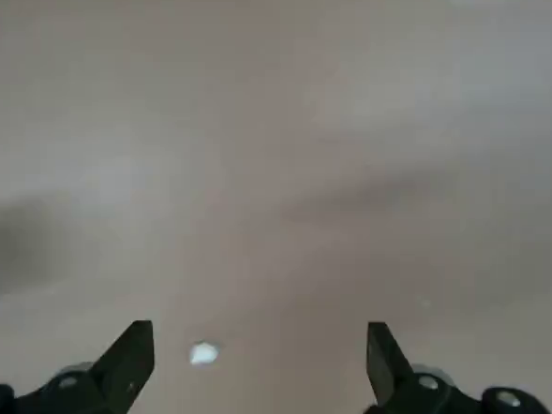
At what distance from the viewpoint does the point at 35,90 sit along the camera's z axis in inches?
17.80

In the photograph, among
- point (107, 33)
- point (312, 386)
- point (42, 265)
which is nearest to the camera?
point (107, 33)

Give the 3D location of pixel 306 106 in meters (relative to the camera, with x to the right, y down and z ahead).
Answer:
(0.041, -0.133, 0.481)

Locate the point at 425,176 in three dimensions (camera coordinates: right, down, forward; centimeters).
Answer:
(21.1, -4.3, 50.8)

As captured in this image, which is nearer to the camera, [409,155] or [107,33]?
[107,33]

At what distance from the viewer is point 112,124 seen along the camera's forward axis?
1.526ft

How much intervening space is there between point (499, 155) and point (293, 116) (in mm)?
302

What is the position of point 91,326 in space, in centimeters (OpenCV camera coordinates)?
(-25.3, 16.4, 49.9)

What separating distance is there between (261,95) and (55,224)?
1.045 feet

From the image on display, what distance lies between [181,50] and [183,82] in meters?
0.04

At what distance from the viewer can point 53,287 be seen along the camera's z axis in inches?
19.20

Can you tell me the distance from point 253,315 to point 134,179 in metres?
0.25

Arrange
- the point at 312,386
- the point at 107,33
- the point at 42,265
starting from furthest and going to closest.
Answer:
the point at 312,386 > the point at 42,265 > the point at 107,33

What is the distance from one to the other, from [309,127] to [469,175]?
9.52 inches

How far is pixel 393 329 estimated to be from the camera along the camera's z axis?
21.08 inches

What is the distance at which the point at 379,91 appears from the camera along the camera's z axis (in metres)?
0.49

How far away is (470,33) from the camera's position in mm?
485

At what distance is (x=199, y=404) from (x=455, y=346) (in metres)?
0.39

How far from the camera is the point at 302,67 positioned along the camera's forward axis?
47.4 centimetres

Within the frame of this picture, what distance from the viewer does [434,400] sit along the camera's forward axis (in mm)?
88

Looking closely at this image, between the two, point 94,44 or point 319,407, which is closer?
point 94,44

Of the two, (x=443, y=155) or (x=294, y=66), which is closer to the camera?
(x=294, y=66)

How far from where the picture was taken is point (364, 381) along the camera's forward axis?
0.54m
